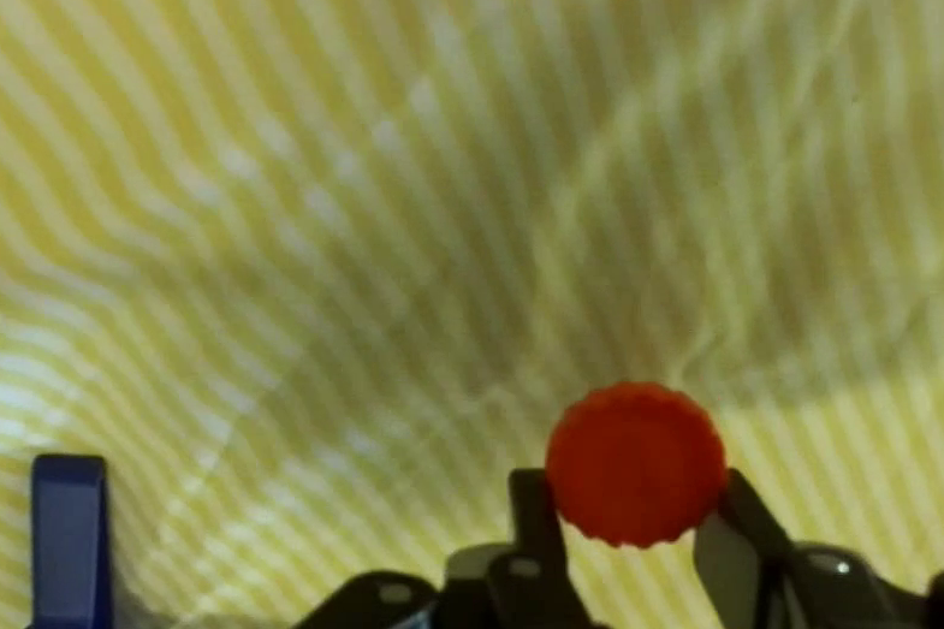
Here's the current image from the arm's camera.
(1) To get the red-orange disc out of the picture by the longest sideways route, do I slide it left or right?
Solution: left
(2) After spinning the image half a turn, is the red-orange disc on the left-hand side?
Solution: yes
